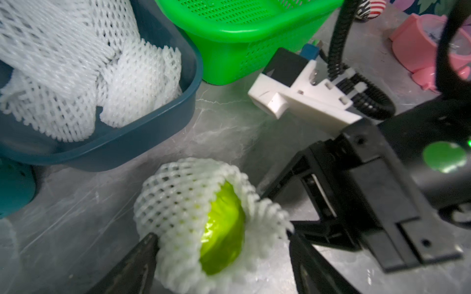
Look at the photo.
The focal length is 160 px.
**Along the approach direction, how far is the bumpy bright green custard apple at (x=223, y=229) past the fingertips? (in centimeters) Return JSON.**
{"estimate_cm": 0.5}

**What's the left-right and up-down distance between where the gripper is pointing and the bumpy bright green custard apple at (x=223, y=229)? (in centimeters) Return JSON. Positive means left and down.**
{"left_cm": 0.2, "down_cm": -0.3}

